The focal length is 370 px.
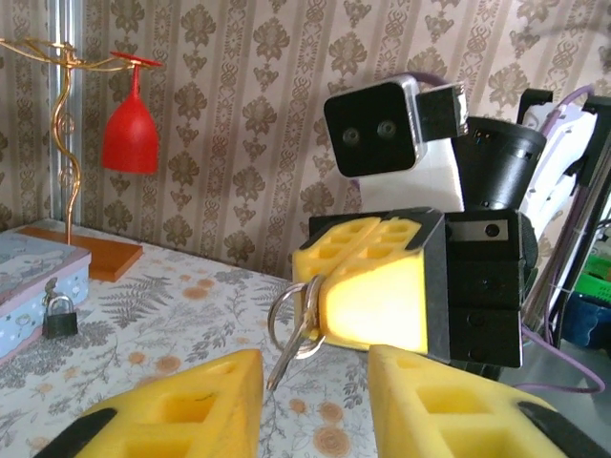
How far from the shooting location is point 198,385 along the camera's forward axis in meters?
0.07

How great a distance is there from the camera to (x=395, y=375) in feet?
0.24

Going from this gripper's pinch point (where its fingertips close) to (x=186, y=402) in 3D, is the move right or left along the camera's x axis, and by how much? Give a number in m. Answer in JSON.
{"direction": "left", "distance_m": 0.026}

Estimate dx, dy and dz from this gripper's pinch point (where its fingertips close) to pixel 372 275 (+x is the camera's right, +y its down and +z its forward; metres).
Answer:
(0.018, -0.020, 0.020)

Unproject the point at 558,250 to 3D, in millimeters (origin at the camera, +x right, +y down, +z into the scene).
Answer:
(442, 37, 654)

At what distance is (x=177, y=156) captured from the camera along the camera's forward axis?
29.75 inches

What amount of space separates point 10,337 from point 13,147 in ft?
1.48

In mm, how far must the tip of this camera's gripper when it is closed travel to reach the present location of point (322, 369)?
431

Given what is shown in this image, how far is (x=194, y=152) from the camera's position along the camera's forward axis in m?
0.75

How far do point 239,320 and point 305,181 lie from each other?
29.8 centimetres

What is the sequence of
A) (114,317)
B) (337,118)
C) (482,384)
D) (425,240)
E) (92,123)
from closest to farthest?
(482,384), (425,240), (337,118), (114,317), (92,123)

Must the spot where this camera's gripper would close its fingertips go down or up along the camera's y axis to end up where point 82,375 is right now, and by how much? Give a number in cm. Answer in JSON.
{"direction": "down", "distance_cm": 12.6}

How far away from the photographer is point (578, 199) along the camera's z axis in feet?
2.03

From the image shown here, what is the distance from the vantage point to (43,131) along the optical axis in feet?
2.42

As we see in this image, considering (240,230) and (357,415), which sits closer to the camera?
(357,415)

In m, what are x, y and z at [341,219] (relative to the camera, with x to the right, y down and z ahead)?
(0.016, -0.005, 0.184)

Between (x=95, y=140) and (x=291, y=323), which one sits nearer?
(x=291, y=323)

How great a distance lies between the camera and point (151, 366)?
1.436ft

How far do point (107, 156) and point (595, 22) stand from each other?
0.79 metres

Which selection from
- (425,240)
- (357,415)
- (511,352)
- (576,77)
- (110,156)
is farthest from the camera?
(576,77)

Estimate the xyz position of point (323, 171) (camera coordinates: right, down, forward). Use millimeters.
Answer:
(27, -112, 715)

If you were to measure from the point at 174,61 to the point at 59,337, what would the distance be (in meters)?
0.52

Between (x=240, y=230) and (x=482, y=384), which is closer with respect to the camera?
(x=482, y=384)

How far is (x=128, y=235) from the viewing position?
2.715 feet

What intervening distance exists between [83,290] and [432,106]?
53.3cm

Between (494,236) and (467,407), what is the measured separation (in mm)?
112

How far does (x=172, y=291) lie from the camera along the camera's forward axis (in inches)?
23.91
